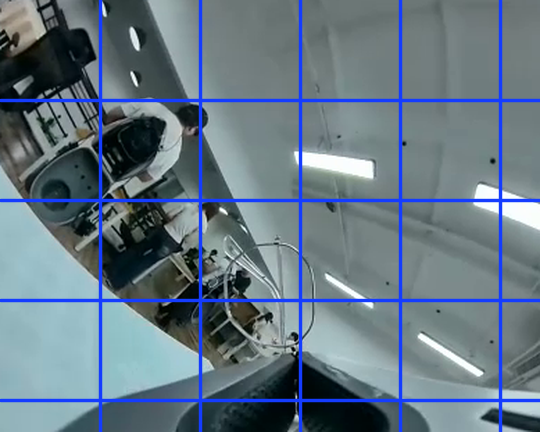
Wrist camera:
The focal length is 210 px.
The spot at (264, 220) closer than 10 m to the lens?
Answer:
yes
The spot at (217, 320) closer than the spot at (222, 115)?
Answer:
no
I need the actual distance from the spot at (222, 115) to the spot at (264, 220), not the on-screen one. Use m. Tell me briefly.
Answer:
I'd say 2.08 m.
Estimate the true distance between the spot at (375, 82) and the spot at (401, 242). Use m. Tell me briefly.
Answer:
Around 2.37 m, point to point.
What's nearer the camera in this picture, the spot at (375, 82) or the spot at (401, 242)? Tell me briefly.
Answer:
The spot at (375, 82) is nearer the lens.
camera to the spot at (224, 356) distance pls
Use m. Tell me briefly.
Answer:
It's 3.61 m away.
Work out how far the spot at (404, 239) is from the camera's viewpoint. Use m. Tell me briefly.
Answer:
Its depth is about 2.81 m.
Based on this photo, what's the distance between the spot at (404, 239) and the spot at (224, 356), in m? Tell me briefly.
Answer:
Estimated: 4.00 m.
